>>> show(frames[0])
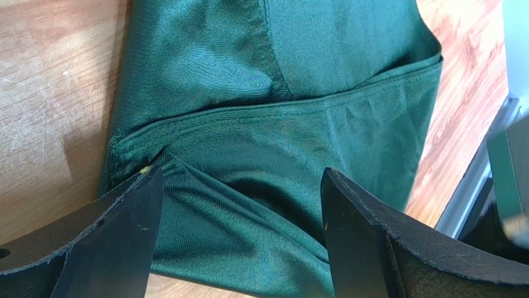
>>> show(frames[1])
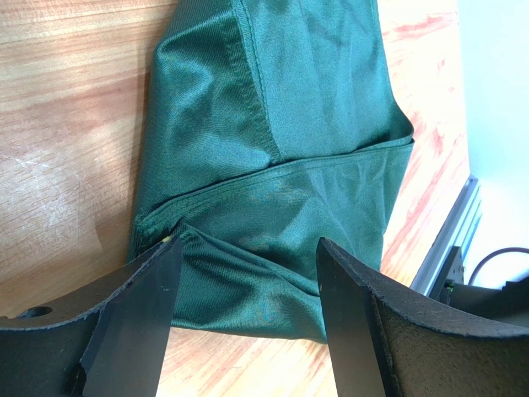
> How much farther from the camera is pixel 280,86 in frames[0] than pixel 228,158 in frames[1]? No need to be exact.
28 millimetres
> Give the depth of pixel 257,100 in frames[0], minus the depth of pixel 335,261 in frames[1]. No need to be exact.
74 millimetres
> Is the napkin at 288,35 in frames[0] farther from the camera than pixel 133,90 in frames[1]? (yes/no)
yes
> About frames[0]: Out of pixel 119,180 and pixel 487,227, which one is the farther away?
pixel 487,227
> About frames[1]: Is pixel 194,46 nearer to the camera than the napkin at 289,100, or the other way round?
pixel 194,46
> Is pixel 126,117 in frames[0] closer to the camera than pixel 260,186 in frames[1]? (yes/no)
yes
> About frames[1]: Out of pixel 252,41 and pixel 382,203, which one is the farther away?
pixel 382,203
